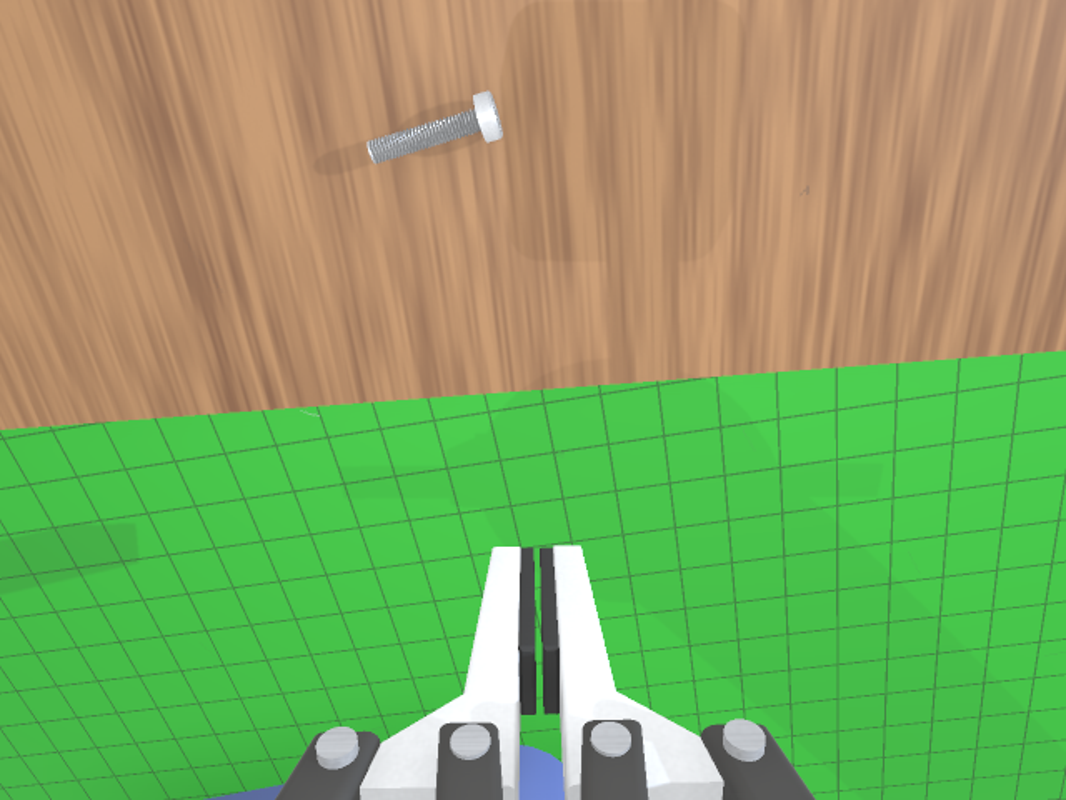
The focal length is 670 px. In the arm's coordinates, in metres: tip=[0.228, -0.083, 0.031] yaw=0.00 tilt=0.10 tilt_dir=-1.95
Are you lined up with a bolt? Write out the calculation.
Bolt: pixel (440, 130)
Spot straight below the gripper: (542, 428)
Gap right in the image: about -0.020 m
Gap up in the image: about 0.073 m
Image right, in the arm's axes = (cos(yaw), sin(yaw)) = (cos(0.00), sin(0.00)) = (1.000, 0.000)
Image up, in the arm's axes = (-sin(yaw), cos(yaw)) = (0.000, 1.000)
Move = gap right * image right + gap up * image up = -0.020 * (1.000, 0.000) + 0.073 * (0.000, 1.000) = (-0.020, 0.073) m
New position = tip + move = (0.228, -0.083) + (-0.020, 0.073) = (0.208, -0.010) m
Distance to move = sqrt((-0.020)^2 + 0.073^2) = 0.076 m
Lined up (within 0.02 m)? 0.076 >= 0.02, so no
